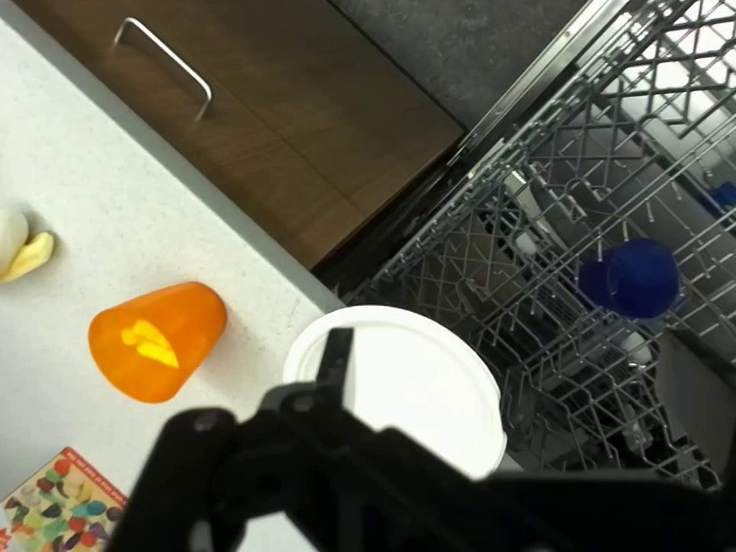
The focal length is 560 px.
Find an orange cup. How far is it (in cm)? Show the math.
Pixel: (154, 334)
Edges: (143, 295), (181, 386)
Size in pixels = sqrt((181 - 143)^2 + (386 - 295)^2) = 99 px
Actual size ≈ 7.1 cm
Distance from the camera = focal length * actual size / size in pixels = 560 * 7.1 / 99 = 40.2 cm
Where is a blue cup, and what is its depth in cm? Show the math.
Pixel: (627, 282)
Edges: (592, 301), (676, 264)
Size in pixels = sqrt((676 - 592)^2 + (301 - 264)^2) = 92 px
Actual size ≈ 8.5 cm
Distance from the camera = focal length * actual size / size in pixels = 560 * 8.5 / 92 = 51.7 cm
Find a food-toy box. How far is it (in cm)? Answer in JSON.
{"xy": [58, 514], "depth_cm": 56.7}
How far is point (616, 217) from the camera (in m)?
0.605
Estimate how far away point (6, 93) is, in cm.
44.6
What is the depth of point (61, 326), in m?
0.541
